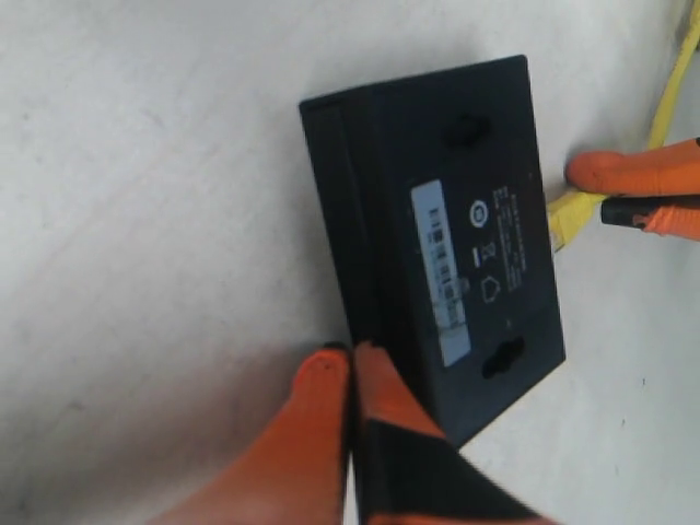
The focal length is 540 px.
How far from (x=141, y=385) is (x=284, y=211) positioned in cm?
4.4

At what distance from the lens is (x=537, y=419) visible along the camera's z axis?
0.597 feet

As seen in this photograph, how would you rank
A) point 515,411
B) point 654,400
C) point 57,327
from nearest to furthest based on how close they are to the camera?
point 57,327
point 515,411
point 654,400

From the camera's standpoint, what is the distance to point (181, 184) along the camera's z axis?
0.333ft

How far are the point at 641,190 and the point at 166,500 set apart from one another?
15.2 centimetres

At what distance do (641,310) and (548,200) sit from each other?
89 millimetres

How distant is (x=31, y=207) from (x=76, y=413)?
0.04m

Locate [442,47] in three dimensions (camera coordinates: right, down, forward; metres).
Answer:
(0.025, -0.051, 0.144)

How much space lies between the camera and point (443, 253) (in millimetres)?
109

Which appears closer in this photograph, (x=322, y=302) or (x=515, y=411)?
(x=322, y=302)

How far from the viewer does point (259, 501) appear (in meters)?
0.06

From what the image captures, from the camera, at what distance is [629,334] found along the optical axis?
22.2cm

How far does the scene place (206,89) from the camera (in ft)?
0.34

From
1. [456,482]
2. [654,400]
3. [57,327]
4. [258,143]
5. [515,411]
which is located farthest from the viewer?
[654,400]

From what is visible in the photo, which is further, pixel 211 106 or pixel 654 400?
pixel 654 400

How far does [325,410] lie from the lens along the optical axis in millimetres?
87

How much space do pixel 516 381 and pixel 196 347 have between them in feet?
0.24

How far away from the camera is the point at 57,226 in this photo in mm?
89

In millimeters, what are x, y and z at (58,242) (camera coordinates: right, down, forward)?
(-48, 1, 89)

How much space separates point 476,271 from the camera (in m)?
0.12

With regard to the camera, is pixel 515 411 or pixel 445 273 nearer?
pixel 445 273

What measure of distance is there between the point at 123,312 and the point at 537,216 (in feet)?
0.31

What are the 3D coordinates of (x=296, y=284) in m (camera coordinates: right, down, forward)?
(-0.011, 0.010, 0.119)
